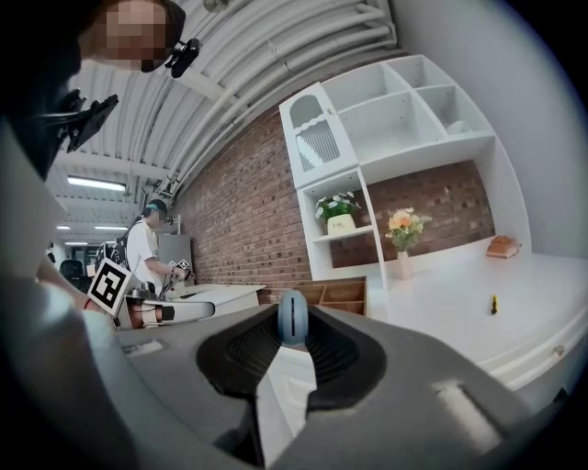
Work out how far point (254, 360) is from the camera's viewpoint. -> 6.5 cm
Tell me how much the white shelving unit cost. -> Can't tell from the photo.
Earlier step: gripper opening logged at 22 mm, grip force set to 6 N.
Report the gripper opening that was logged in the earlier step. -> 22 mm
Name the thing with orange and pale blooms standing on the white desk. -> A vase of flowers.
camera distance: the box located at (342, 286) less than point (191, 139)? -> Yes
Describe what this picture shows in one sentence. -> A fisheye view past a dark gripper shows a white desk and shelving unit with flowers against a brick wall, with people off to the left.
